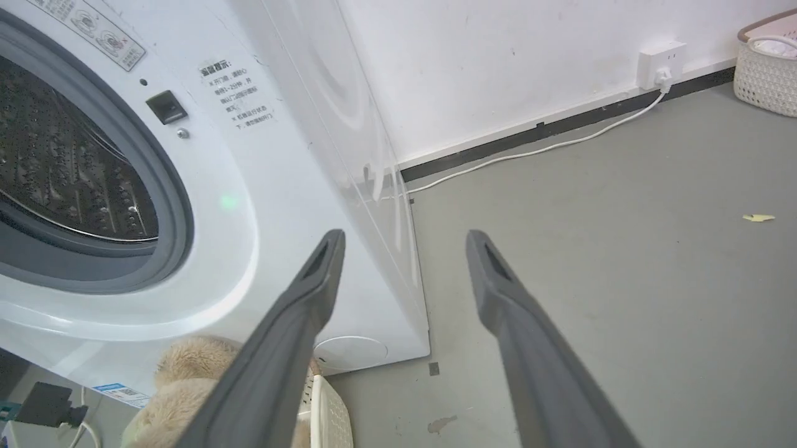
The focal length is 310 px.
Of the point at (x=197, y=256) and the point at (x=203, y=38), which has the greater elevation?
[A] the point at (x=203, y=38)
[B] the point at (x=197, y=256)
[A] the point at (x=203, y=38)
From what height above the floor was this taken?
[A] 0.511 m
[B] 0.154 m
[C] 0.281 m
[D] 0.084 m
[A] 0.511 m
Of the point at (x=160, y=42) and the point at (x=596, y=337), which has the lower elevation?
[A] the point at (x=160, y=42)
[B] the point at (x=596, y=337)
[B] the point at (x=596, y=337)
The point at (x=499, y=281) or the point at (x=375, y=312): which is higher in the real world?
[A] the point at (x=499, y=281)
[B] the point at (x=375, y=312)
[A] the point at (x=499, y=281)
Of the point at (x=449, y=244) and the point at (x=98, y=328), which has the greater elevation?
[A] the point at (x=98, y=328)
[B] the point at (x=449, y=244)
[A] the point at (x=98, y=328)
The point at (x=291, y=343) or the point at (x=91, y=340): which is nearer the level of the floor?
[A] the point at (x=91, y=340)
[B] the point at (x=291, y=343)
[A] the point at (x=91, y=340)
